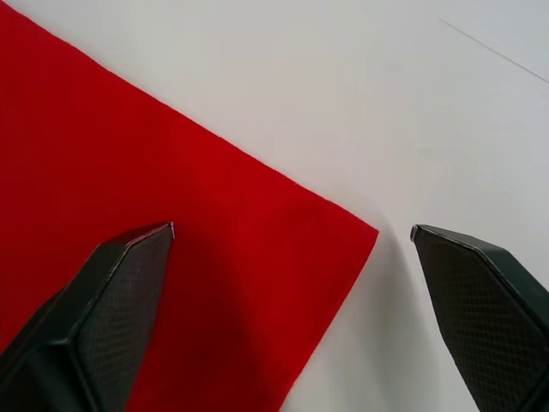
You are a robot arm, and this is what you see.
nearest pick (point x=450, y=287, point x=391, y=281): point x=450, y=287
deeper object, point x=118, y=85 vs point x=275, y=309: point x=118, y=85
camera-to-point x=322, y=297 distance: 3.9 inches
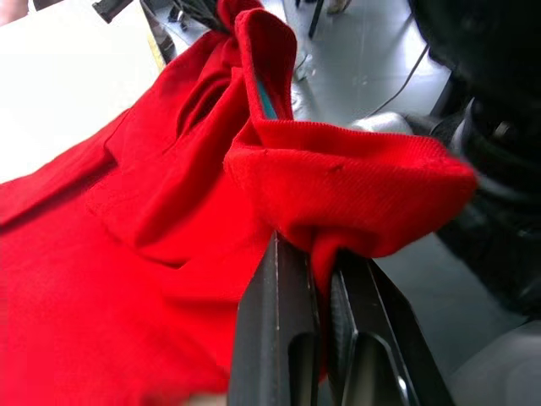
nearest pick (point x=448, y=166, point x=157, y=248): point x=448, y=166
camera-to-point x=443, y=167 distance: 2.4 inches
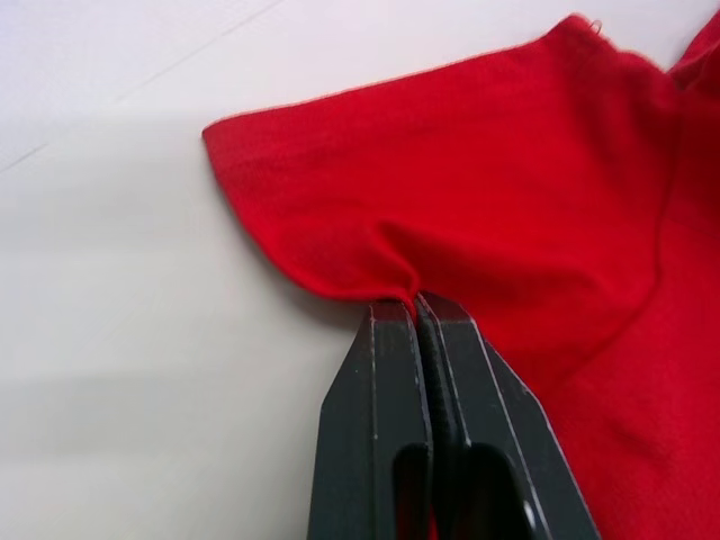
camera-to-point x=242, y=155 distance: 4.3 inches
